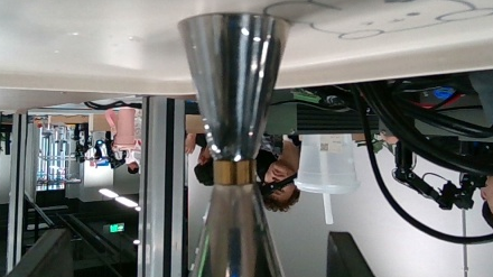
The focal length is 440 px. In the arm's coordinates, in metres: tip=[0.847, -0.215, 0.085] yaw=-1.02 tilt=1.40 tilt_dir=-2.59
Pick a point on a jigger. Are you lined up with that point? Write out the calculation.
Jigger: pixel (234, 99)
Going straight down, the gripper lands at: (197, 33)
Error right in the image ~ 0.014 m
Error up in the image ~ 0.021 m (measured in the arm's xy plane; from this camera angle, the point appears below the landing spot)
Image right, in the arm's axes = (cos(yaw), sin(yaw)) = (cos(-1.02), sin(-1.02)) = (0.523, -0.852)
Image up, in the arm's axes = (-sin(yaw), cos(yaw)) = (0.852, 0.523)
Move = error right * image right + error up * image up = 0.014 * (0.523, -0.852) + 0.021 * (0.852, 0.523) = (0.025, -0.001) m
New position = tip + move = (0.847, -0.215) + (0.025, -0.001) = (0.872, -0.216) m
Length of the move = sqrt(0.025**2 + (-0.001)**2) = 0.025 m
Lined up (within 0.02 m)? 0.025 >= 0.02, so no
